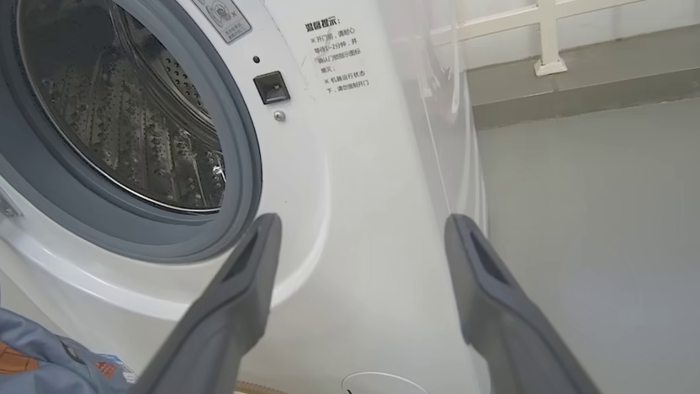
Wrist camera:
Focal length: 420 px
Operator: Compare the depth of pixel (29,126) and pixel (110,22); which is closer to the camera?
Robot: Pixel (29,126).
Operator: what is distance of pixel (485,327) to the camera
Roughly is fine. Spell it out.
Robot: Eighty-two millimetres.
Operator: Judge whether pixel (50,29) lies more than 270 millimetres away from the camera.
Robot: Yes.
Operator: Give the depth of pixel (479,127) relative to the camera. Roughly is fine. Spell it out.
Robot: Eight hundred ninety-six millimetres.
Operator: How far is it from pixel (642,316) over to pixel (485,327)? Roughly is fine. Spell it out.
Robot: Five hundred forty millimetres.
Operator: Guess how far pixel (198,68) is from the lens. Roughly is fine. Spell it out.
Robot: Two hundred seventy-six millimetres.
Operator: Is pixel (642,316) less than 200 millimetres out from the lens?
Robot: No.
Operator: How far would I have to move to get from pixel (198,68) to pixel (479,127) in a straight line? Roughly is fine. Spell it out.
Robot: Seven hundred thirty-four millimetres.
